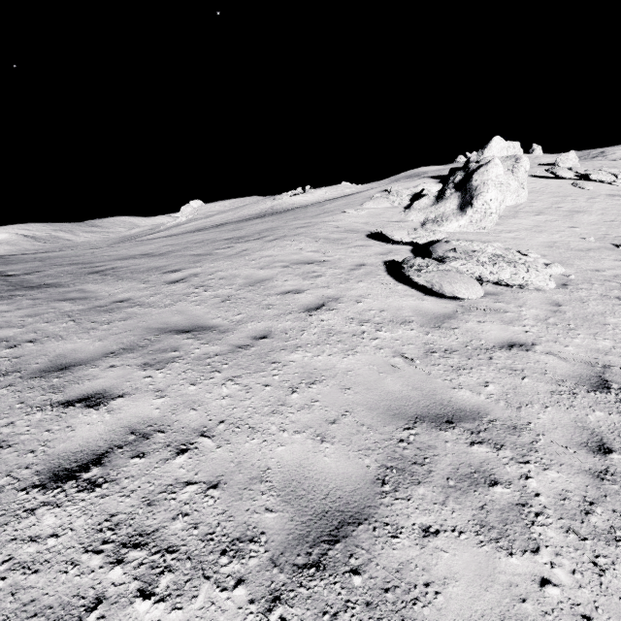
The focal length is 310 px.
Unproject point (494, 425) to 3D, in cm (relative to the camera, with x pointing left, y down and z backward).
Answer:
(-191, 119, -322)

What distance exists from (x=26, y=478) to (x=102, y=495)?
75cm

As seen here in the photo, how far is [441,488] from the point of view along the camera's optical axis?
8.41 ft

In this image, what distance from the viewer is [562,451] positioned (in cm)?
293

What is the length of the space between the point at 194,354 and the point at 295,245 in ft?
21.0

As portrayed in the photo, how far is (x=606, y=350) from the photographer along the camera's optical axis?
4.76 meters

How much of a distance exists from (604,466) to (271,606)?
10.00 ft

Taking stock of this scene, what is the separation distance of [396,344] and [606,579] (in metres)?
3.07

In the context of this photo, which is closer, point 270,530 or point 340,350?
point 270,530

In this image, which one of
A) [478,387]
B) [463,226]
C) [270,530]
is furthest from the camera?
[463,226]

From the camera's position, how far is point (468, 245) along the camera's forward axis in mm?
8031

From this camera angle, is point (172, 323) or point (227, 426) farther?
point (172, 323)

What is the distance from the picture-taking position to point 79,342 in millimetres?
5027

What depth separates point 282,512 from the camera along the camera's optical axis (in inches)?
92.8

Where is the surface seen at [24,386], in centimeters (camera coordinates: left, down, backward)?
(354, 94, -385)

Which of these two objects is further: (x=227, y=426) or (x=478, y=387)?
(x=478, y=387)

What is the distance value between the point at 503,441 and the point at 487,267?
4.97 m

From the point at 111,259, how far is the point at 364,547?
13.5 m

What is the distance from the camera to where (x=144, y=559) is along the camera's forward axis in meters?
2.06

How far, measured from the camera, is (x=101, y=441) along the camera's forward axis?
2.98 metres

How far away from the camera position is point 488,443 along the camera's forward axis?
300 cm

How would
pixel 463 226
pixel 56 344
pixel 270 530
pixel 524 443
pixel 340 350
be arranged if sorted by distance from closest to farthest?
pixel 270 530 < pixel 524 443 < pixel 340 350 < pixel 56 344 < pixel 463 226

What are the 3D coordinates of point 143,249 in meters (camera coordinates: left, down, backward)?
(7.43, -2.69, -13.79)
